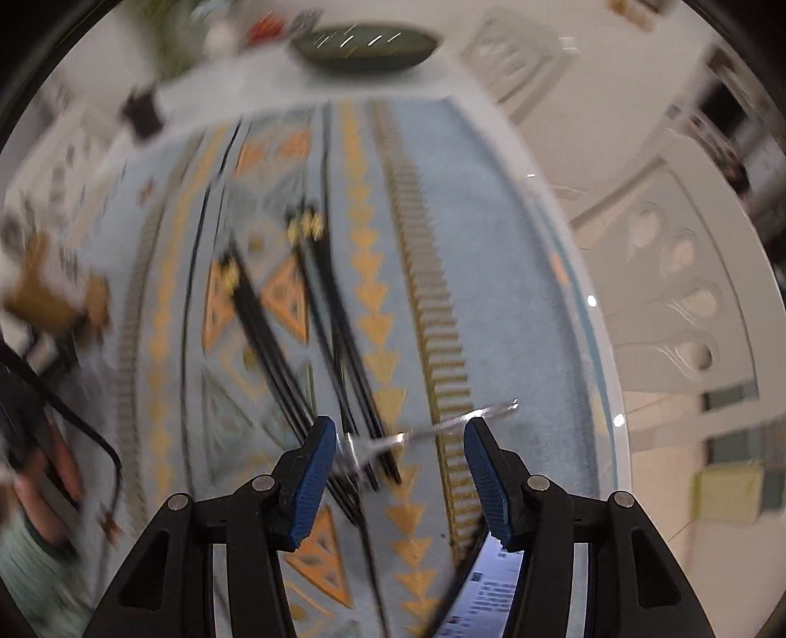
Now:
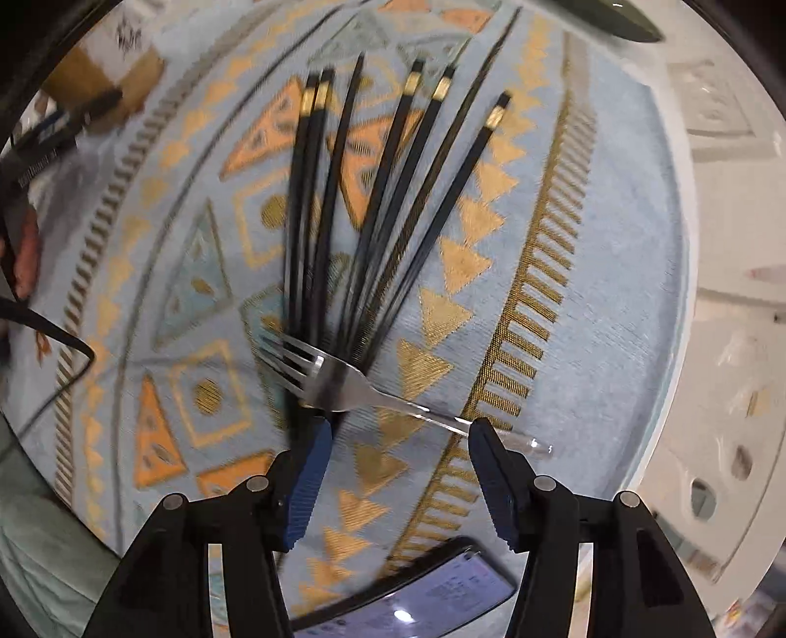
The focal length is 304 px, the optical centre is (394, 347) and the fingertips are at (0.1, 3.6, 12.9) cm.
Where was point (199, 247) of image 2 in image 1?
[214, 402]
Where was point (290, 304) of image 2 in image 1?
[287, 408]
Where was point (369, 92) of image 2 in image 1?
[265, 248]
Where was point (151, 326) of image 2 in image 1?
[204, 468]
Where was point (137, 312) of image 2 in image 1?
[188, 464]
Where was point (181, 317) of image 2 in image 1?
[224, 452]
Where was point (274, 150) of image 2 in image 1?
[230, 318]
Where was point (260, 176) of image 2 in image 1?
[231, 339]
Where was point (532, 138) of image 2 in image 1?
[379, 216]
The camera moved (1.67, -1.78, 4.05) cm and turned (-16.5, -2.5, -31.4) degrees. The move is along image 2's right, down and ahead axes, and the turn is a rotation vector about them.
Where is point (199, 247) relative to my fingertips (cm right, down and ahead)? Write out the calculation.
In image 1: (214, 402)
Lens distortion: too large to triangulate
Depth by eye ≈ 15.0 cm
Right of the camera ≈ -11.9 cm
Down from the camera ≈ -6.1 cm
Offset = (right, down, depth) − fingertips = (-11.9, -6.1, 15.0) − (0.1, 3.6, 12.9) = (-12.0, -9.7, 2.1) cm
Would the fingertips close on that exact spot? no
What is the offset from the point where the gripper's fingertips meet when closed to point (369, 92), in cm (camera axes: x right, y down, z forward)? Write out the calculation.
In image 1: (265, 248)
Lens distortion: too large to triangulate
Depth by eye ≈ 15.2 cm
Right of the camera ≈ -1.8 cm
Down from the camera ≈ -17.6 cm
Offset = (right, down, depth) − fingertips = (-1.8, -17.6, 15.2) − (0.1, 3.6, 12.9) = (-1.9, -21.2, 2.3) cm
Would the fingertips close on that exact spot? no
